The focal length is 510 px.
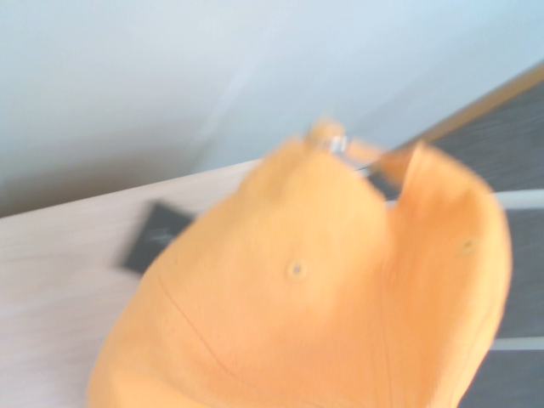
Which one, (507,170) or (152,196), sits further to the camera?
(507,170)

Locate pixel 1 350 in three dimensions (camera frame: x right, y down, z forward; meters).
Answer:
(-0.192, 0.107, 0.368)

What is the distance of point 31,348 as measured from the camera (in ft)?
1.225

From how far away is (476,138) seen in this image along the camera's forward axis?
1406 millimetres

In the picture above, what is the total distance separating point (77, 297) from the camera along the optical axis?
0.392 m

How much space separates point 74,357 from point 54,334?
22 millimetres

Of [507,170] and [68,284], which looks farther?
[507,170]

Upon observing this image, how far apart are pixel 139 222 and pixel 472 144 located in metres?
1.185

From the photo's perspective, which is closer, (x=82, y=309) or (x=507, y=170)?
(x=82, y=309)

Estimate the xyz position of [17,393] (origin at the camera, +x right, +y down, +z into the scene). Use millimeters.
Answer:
(-179, 136, 364)

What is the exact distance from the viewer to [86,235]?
1.323 feet

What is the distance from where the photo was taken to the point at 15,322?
376 mm

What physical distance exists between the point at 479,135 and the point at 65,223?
1257mm

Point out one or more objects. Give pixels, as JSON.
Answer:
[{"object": "cap", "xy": [314, 297]}]

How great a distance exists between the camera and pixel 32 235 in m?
0.393

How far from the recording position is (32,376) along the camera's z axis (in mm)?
370

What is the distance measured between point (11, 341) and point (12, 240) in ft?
0.240

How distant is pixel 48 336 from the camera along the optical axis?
1.241ft
